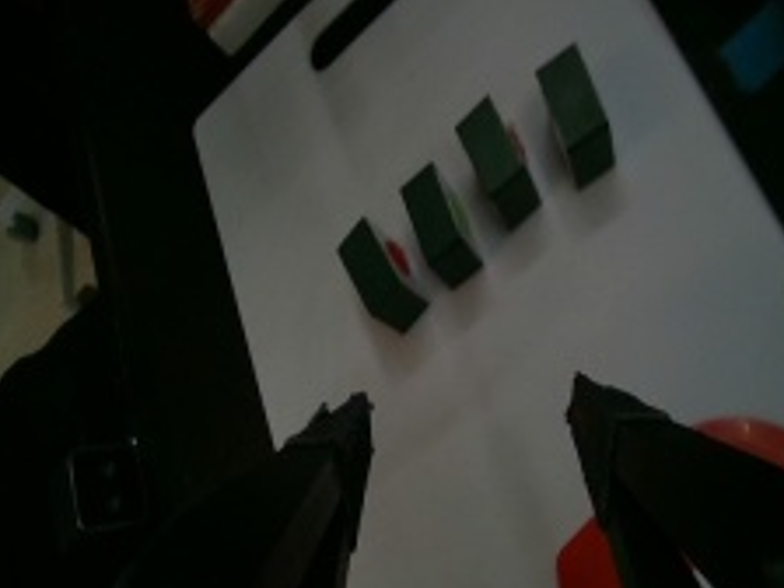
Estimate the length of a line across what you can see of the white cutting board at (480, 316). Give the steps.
Physical span ≈ 27.7 cm
Edges: (273, 435), (744, 166)
Apparent span = sqrt((744 - 273)^2 + (435 - 166)^2) = 542 px
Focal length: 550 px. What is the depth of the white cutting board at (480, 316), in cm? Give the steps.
Distance = focal length * physical span / apparent span = 550 * 27.7 / 542 = 28.1 cm
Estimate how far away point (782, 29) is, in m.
0.26
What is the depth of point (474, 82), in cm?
31.8
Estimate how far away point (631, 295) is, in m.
0.26
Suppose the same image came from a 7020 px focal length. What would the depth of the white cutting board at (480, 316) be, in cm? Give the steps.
Distance = focal length * physical span / apparent span = 7020 * 27.7 / 542 = 358.8 cm
